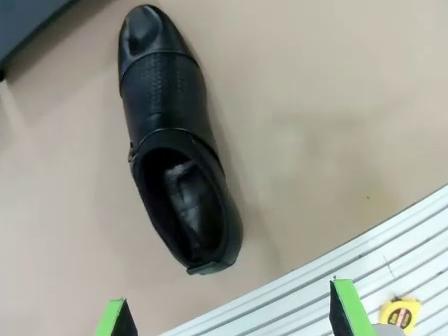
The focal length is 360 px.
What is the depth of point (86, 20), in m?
0.372
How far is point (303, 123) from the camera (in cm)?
35.4
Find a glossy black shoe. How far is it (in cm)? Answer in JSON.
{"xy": [176, 167], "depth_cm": 32.3}
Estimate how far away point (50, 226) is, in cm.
41.6
